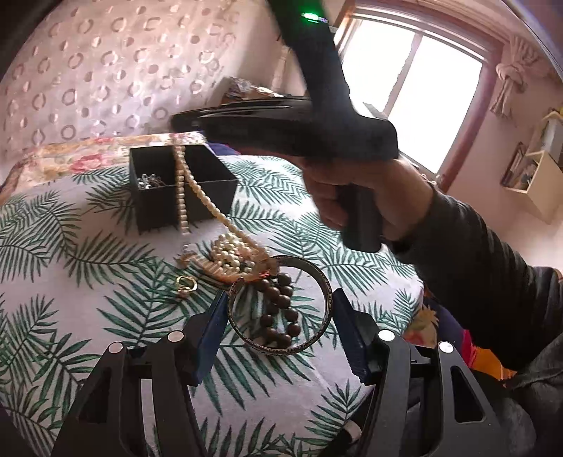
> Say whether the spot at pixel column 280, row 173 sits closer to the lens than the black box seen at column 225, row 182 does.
no
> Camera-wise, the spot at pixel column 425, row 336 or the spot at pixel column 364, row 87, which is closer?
spot at pixel column 425, row 336
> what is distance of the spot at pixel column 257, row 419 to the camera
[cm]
12.1
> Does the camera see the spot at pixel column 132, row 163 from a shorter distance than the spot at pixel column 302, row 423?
no
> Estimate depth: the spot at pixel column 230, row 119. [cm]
10.5
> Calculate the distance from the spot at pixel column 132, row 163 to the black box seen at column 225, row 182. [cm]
12.6
